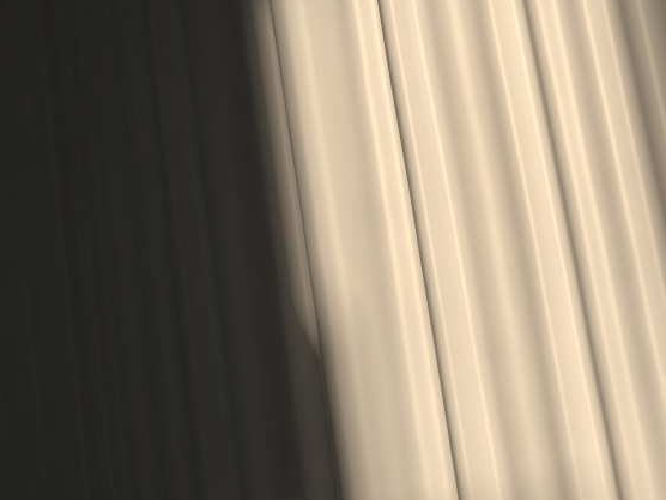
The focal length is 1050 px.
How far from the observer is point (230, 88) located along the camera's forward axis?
5537mm

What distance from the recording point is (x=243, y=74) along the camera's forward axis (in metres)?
5.45

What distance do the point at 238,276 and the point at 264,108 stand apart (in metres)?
0.84

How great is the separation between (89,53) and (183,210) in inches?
46.7

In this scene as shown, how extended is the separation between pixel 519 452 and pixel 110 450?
2.24 metres

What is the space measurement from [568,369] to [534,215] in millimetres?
673

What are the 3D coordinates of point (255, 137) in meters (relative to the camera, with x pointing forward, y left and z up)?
(5.34, 0.38, 0.55)

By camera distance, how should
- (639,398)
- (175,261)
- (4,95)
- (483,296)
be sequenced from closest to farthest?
(639,398)
(483,296)
(175,261)
(4,95)

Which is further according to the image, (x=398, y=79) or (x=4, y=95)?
(x=4, y=95)

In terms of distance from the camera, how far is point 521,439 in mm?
4364

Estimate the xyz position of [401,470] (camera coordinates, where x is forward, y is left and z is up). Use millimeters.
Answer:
(4611, -309, -974)

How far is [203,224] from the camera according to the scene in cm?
553

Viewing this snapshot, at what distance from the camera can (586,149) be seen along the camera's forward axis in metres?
4.51

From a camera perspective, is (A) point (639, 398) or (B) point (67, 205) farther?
(B) point (67, 205)

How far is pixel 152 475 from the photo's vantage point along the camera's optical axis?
5.32 metres

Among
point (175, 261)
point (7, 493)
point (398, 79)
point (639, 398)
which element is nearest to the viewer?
point (639, 398)

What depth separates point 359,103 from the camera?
5.09 meters

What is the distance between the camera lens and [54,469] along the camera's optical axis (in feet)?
18.5

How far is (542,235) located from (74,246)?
2688 millimetres

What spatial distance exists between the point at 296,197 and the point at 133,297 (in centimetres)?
107

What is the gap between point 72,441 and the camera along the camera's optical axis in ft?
18.6

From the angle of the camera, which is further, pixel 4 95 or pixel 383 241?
pixel 4 95

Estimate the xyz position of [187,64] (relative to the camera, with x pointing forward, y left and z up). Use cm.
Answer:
(579, 78, 98)
